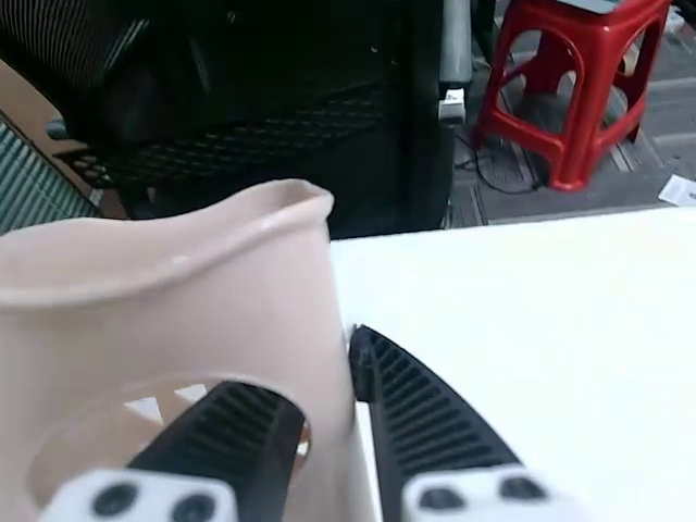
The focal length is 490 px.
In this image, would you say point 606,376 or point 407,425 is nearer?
point 407,425

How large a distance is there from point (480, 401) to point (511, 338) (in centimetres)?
3.5

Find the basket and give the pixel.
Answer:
(163, 293)

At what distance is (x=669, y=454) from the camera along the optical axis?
198 mm

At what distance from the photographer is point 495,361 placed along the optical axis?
22.8 centimetres

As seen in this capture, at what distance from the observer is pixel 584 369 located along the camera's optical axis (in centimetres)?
22.1

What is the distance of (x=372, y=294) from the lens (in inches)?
10.09

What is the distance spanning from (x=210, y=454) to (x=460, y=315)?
0.570 ft

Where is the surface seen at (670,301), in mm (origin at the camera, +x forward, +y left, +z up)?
(235, -149, -19)

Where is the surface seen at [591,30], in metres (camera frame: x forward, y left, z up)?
(1.013, -0.479, 0.475)

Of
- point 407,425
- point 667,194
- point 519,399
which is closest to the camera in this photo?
point 407,425

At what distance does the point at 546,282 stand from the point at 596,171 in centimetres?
122.4

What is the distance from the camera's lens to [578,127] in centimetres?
118.8

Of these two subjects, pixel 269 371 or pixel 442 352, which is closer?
pixel 269 371

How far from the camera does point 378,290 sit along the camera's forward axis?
0.841ft

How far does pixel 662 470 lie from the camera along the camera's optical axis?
0.641 ft

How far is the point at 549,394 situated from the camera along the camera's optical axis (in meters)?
0.216

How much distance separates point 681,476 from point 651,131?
56.96 inches
